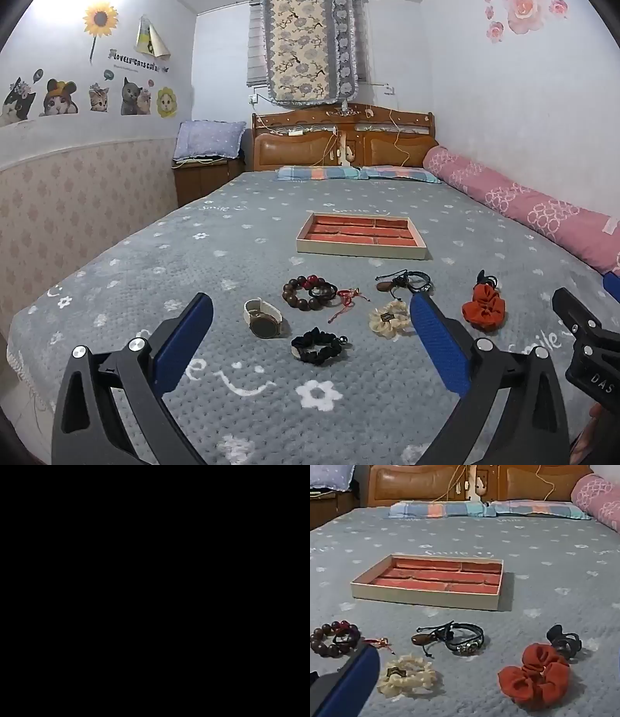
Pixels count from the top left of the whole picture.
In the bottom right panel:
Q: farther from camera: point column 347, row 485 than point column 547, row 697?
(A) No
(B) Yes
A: B
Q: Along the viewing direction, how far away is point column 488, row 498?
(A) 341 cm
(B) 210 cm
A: B
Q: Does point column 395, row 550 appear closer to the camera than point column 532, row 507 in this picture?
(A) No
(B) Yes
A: B
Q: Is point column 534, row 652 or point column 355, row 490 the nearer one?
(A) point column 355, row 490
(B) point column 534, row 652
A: B
